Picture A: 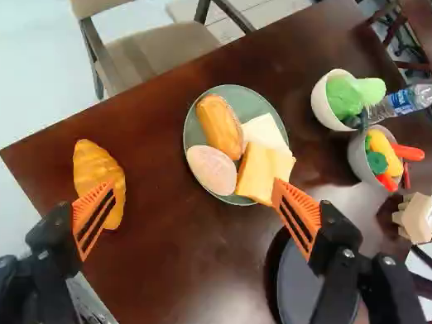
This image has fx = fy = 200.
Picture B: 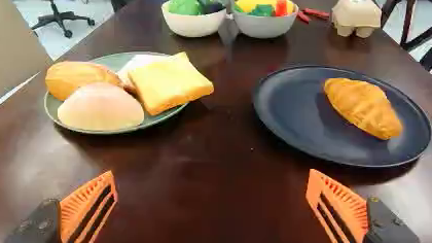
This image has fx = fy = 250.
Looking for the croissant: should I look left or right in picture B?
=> right
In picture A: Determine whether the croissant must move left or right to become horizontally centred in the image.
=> right
